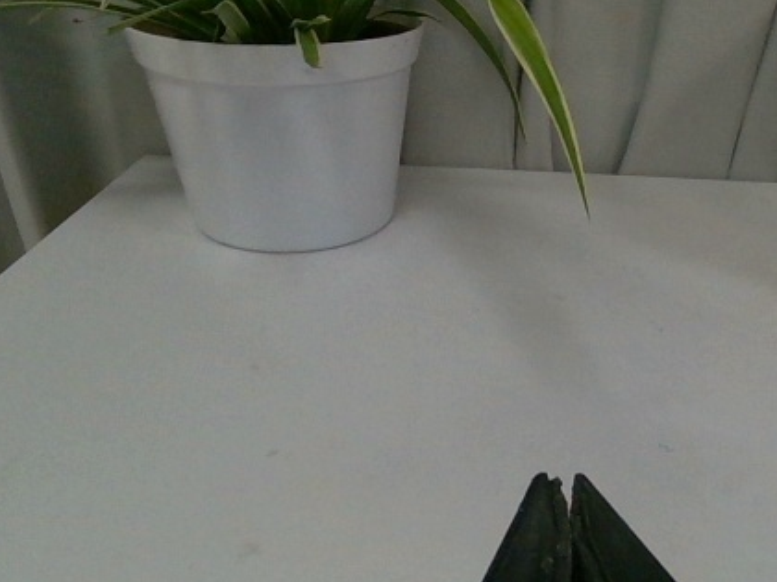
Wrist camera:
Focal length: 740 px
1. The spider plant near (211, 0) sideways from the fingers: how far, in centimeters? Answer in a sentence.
The lateral move that lines the hand up with the spider plant near (211, 0) is 15 centimeters to the left.
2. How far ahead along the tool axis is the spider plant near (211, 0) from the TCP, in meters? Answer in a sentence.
Counting only the direction the gripper points, the spider plant near (211, 0) is ahead of the jaw tips by 0.34 meters.
